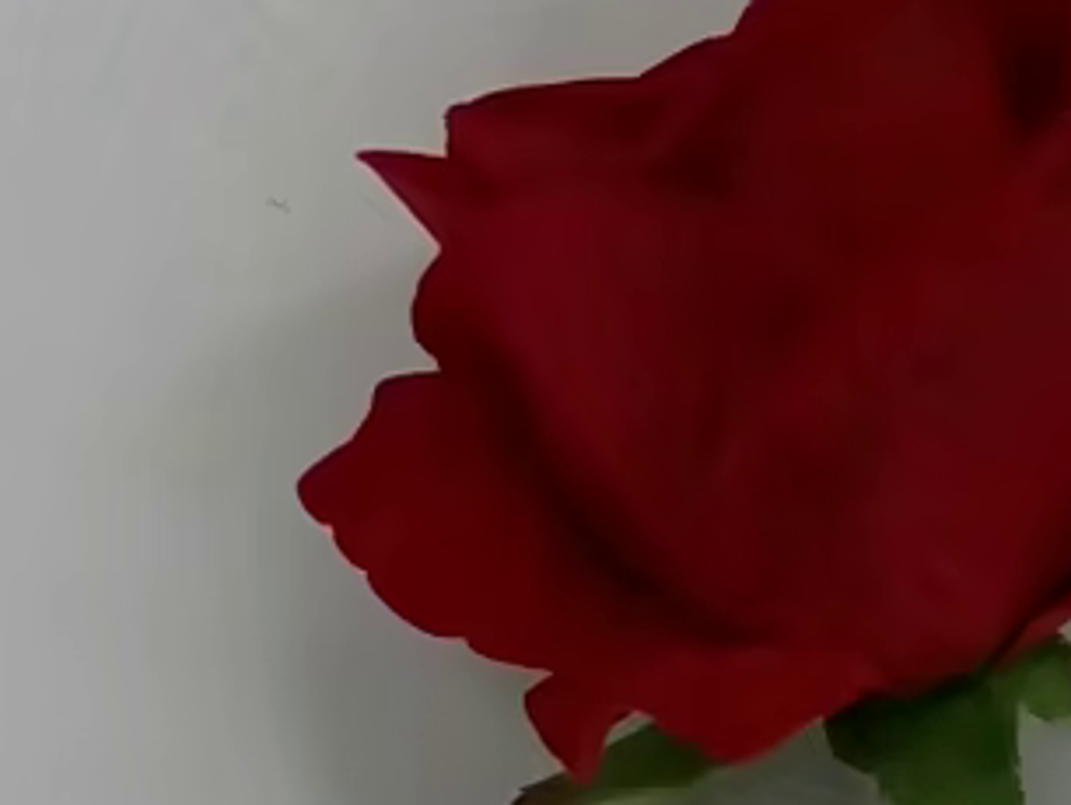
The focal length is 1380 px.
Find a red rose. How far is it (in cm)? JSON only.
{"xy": [887, 316], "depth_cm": 9.9}
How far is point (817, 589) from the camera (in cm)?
10.7
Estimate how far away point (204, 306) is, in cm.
15.7
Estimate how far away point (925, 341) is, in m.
0.099
